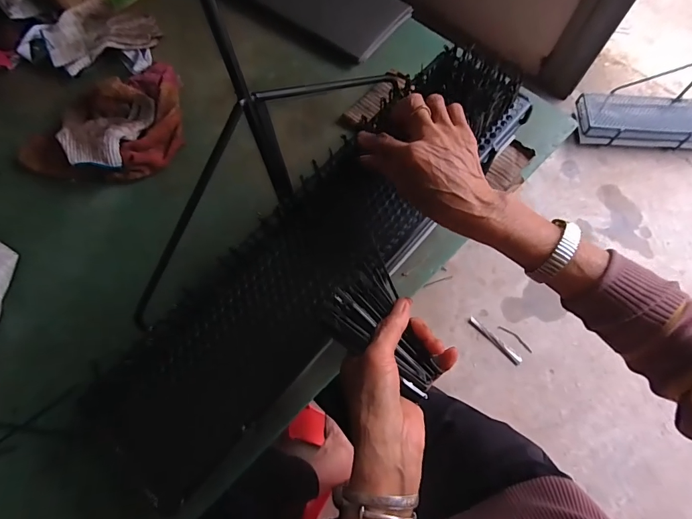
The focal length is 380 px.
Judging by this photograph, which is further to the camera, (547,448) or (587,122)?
(587,122)

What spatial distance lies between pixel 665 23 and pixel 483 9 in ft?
3.199

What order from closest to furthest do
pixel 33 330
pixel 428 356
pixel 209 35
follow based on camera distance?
pixel 428 356, pixel 33 330, pixel 209 35

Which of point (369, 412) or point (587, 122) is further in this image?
point (587, 122)

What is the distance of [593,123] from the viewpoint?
4.089ft

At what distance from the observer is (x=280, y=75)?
25.54 inches

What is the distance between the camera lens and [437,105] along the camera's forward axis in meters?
0.368

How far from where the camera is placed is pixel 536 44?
4.203ft

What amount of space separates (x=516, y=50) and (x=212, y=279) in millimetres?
1414

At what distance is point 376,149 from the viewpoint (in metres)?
0.383

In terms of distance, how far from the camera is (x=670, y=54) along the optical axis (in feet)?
4.935

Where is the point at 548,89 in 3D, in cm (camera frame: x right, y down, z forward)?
(73.1, -61.3, 137.9)

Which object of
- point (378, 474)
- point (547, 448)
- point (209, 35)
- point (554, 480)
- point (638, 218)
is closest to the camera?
point (378, 474)

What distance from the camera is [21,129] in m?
0.602

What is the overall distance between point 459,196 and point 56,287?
1.690 feet

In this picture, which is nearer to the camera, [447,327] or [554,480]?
[554,480]

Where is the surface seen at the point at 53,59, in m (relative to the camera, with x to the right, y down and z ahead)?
(-0.477, -0.325, 0.614)

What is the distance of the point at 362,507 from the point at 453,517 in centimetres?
18.5

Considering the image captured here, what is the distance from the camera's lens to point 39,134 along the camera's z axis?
0.609m

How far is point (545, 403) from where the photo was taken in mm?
1019

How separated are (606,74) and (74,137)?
66.30 inches

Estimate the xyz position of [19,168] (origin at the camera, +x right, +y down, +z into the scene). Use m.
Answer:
(-0.493, -0.137, 0.567)

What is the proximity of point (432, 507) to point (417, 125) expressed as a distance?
0.386 metres
